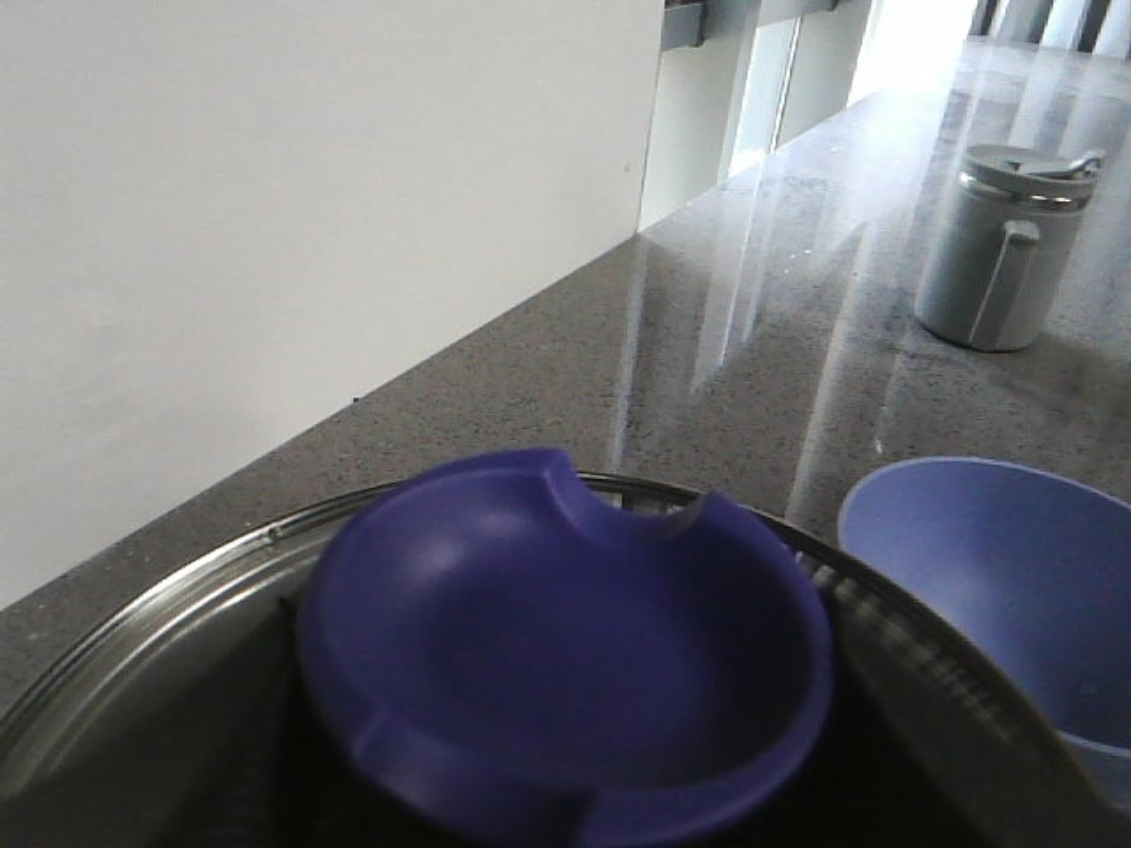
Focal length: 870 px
How long is the grey canister from one end to the other? I need it in cm.
Estimated 14.0 cm.
Quick one: depth of the blue bowl located at (555, 666)? I need it in cm.
Estimated at 10.4 cm.
What's the camera's distance to the grey canister? I need it in cm.
55.5 cm, roughly.
